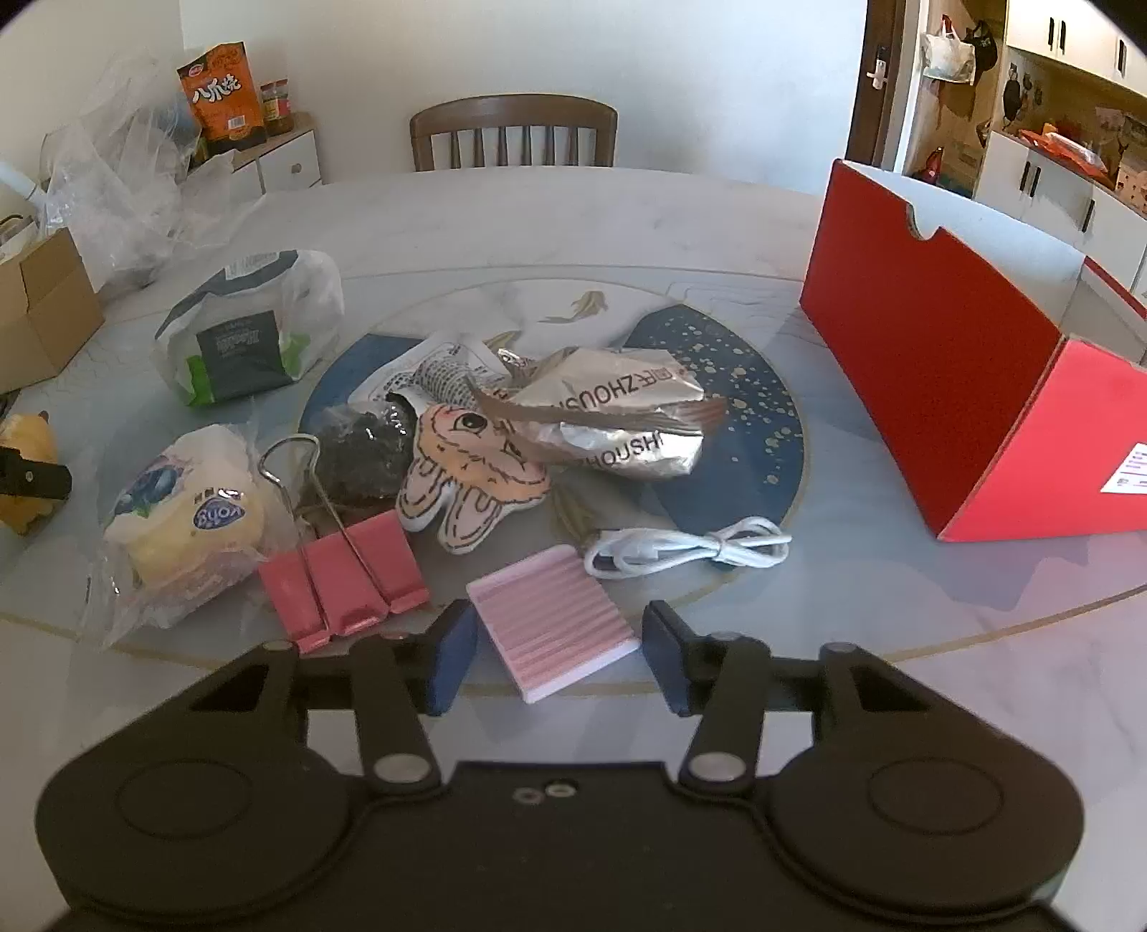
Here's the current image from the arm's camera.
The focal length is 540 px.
the pink ribbed block @ (551, 622) real width: 32 millimetres
3D distance between the red box @ (1009, 416) and the foil packet @ (627, 412): 134 millimetres
the foil packet @ (627, 412) z-depth: 161 millimetres
line length the pink ribbed block @ (551, 622) to the pink binder clip @ (344, 581): 65 millimetres
